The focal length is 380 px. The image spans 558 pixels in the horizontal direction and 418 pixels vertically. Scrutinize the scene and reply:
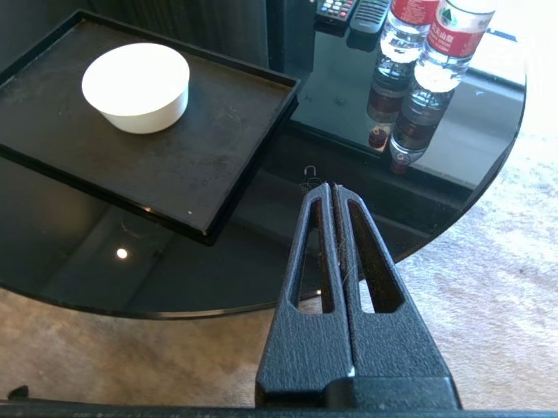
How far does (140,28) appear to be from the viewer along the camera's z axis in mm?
543

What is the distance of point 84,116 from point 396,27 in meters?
0.416

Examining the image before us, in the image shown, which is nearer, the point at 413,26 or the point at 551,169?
the point at 413,26

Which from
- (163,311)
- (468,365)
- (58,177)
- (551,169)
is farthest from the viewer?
(551,169)

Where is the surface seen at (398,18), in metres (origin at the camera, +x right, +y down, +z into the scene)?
(0.157, -0.250, 0.481)

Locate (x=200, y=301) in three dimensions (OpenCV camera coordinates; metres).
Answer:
(-0.074, 0.089, 0.360)

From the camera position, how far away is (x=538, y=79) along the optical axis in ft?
3.726

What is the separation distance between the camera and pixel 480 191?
1.383 feet

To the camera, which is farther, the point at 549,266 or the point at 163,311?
the point at 549,266

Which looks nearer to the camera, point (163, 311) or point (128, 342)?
point (163, 311)

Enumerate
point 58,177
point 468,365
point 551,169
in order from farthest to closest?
point 551,169
point 468,365
point 58,177

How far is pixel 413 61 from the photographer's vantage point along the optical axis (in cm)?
51.5

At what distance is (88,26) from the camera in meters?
0.560

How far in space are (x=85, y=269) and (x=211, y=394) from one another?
445 millimetres

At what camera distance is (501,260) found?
839mm

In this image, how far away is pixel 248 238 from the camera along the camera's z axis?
0.392m

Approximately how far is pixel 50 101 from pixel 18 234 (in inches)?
7.19

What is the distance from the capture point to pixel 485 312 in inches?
30.71

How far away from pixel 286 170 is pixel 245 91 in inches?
5.35

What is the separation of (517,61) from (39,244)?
0.674 m

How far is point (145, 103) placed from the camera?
18.06 inches

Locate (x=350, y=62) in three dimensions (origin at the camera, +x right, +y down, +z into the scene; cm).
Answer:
(10.3, -21.1, 53.3)

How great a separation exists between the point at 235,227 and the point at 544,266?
801mm
